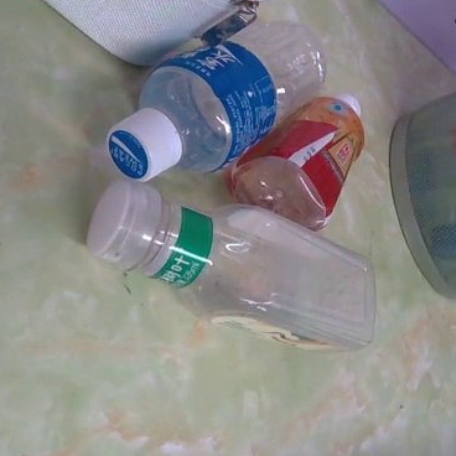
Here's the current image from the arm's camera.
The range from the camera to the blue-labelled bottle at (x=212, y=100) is 24 cm.
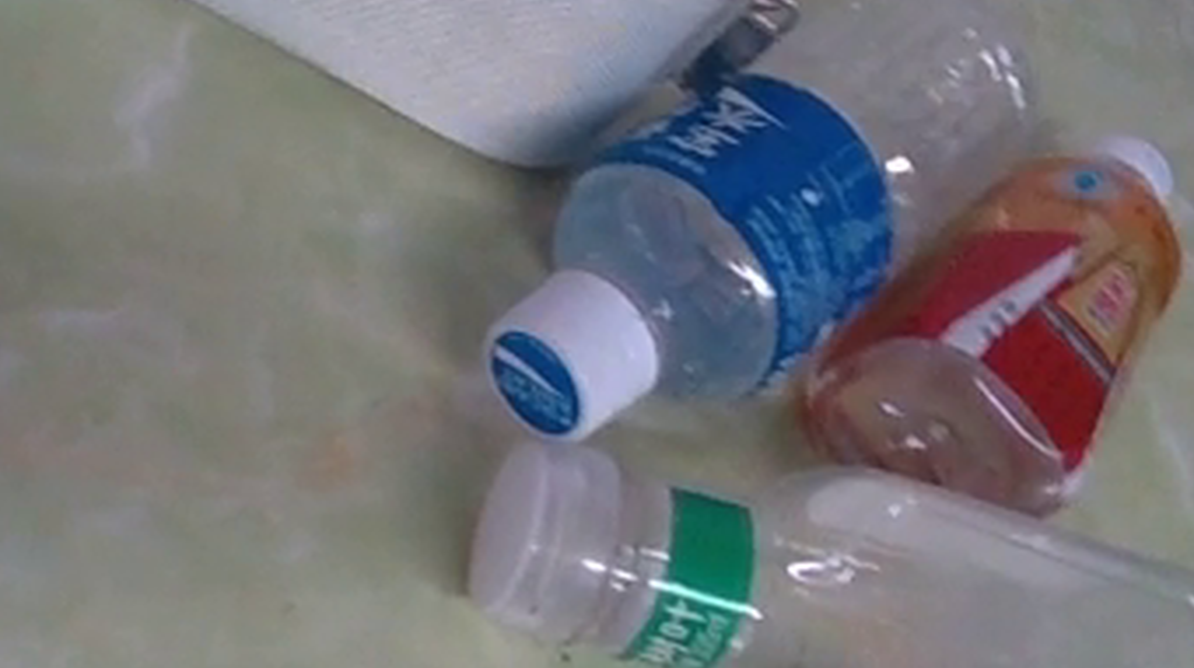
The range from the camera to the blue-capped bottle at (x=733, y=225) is 28 cm.
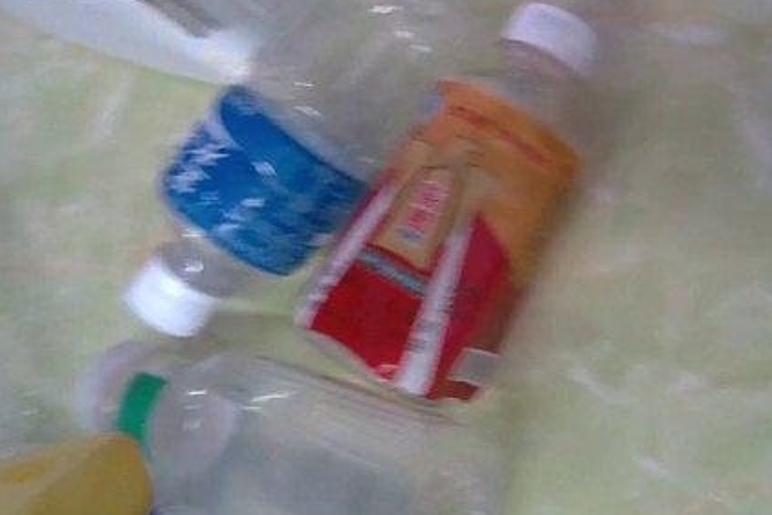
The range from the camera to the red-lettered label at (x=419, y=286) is 21 cm.
